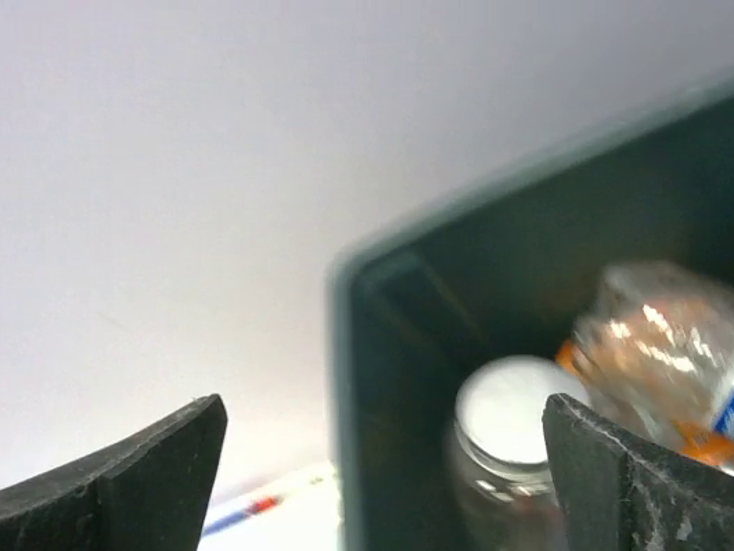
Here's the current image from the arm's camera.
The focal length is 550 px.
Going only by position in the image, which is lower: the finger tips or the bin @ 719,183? the finger tips
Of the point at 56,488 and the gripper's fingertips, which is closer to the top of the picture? the gripper's fingertips
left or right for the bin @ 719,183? right
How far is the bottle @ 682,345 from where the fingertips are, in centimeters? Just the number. 15.1
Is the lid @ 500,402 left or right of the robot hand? right
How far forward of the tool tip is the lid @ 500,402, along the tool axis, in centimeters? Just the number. 4.8
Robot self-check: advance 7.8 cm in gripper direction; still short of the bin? yes
